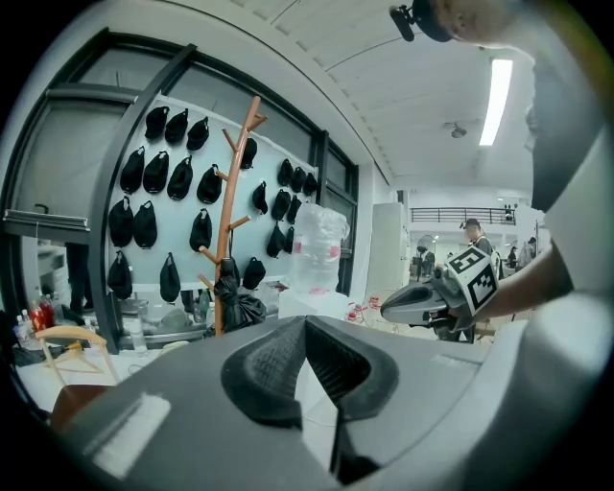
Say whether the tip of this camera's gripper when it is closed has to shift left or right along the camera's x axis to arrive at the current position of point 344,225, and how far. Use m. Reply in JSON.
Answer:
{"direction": "right", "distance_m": 0.200}

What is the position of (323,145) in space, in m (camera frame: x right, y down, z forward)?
(0.199, -1.223, 1.572)

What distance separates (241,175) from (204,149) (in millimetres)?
328

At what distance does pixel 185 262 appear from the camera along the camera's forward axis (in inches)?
29.57

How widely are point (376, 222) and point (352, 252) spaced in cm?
59.0

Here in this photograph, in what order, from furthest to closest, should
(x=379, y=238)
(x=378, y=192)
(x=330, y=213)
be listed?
(x=378, y=192), (x=379, y=238), (x=330, y=213)

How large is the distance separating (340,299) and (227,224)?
0.659 metres

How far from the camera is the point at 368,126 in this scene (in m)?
1.704

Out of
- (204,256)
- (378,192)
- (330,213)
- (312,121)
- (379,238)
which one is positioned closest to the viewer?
(330,213)

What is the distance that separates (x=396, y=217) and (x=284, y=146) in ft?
5.621

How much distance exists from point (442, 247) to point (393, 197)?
3275 millimetres

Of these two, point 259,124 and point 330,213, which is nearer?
point 259,124

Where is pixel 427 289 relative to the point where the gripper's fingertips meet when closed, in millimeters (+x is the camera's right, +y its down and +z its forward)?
(210, 28, 104)

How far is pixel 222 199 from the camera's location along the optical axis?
0.902 metres

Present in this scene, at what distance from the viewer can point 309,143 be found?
160.6cm

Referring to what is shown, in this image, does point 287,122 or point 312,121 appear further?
point 312,121

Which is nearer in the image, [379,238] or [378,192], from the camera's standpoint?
[379,238]

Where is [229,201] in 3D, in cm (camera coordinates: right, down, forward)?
(-25.9, -14.2, 43.9)

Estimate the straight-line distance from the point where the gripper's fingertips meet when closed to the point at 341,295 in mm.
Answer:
750

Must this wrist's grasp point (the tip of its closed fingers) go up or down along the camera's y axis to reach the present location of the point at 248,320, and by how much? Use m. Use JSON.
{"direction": "down", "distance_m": 0.178}

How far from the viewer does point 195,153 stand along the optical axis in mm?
723

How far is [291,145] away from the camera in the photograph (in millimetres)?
1386

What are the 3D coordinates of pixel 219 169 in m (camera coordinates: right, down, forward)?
(-0.621, -0.531, 0.859)

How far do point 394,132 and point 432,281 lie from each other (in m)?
2.571

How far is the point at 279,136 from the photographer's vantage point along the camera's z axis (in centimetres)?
126.3

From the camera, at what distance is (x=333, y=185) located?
1.731m

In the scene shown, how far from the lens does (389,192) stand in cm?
311.4
